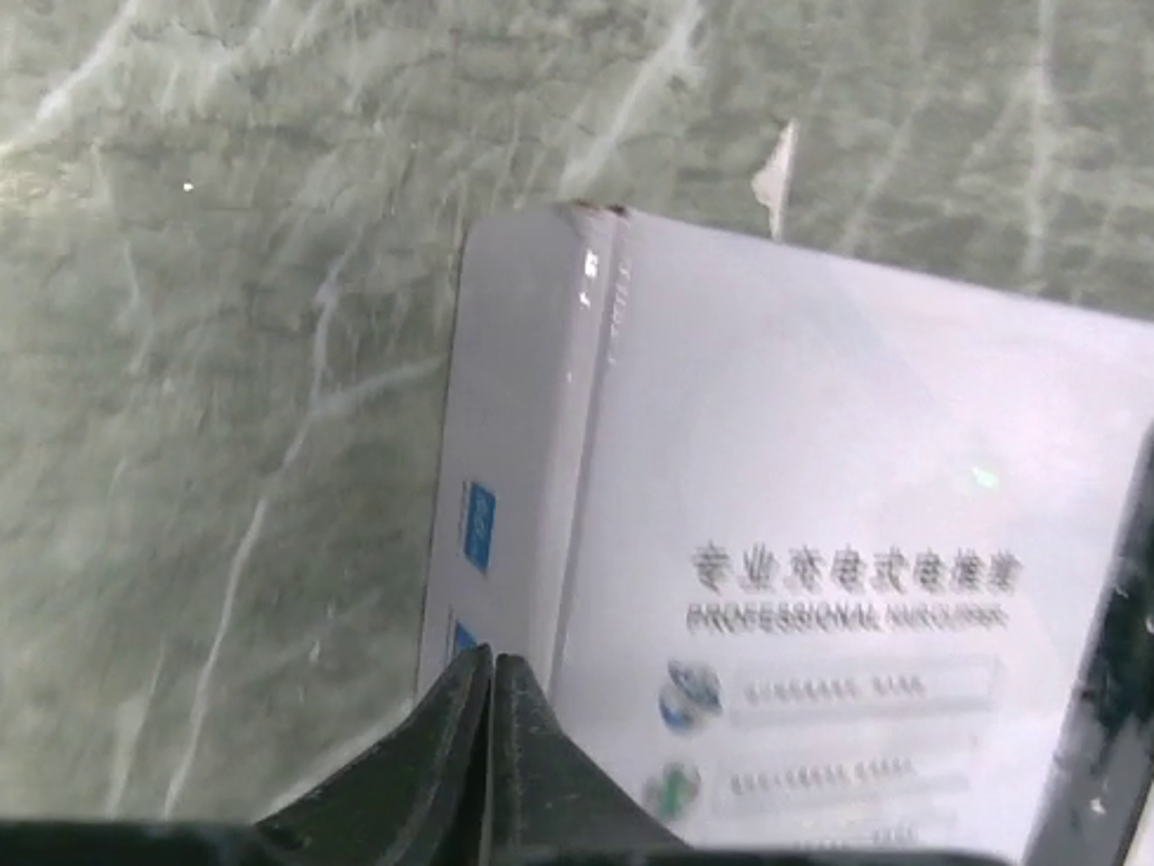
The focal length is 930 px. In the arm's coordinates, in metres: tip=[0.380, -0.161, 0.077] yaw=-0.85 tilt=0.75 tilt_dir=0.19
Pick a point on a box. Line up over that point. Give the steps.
Box: pixel (867, 555)
Where the gripper would land: (378, 571)
Offset right in the picture: about 0.081 m
Offset up in the picture: about 0.012 m
Picture right, in the arm's axes = (cos(yaw), sin(yaw)) = (cos(-0.85), sin(-0.85)) = (0.660, -0.751)
Picture up, in the arm's axes = (-sin(yaw), cos(yaw)) = (0.751, 0.660)
Move = offset right * picture right + offset up * picture up = 0.081 * (0.660, -0.751) + 0.012 * (0.751, 0.660) = (0.062, -0.053) m
Goal = tip + move = (0.380, -0.161) + (0.062, -0.053) = (0.442, -0.214) m
Distance to move = sqrt(0.062^2 + (-0.053)^2) = 0.082 m
Already lined up (within 0.02 m)? 0.082 >= 0.02, so no
